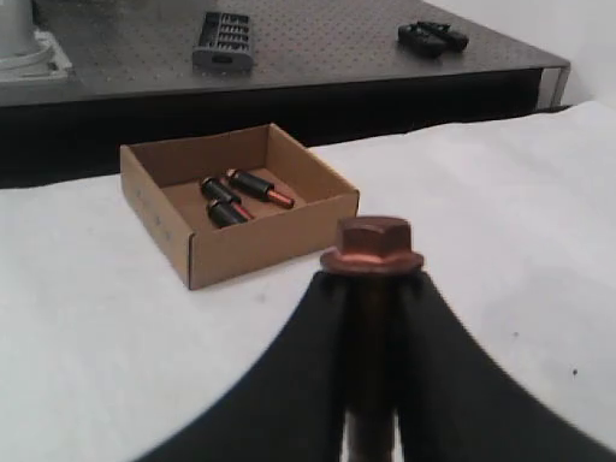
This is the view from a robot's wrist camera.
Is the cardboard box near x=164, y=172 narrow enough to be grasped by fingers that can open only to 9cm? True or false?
false
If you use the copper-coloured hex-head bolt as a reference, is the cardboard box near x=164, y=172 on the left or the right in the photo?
left
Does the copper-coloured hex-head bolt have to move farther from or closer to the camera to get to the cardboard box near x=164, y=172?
farther
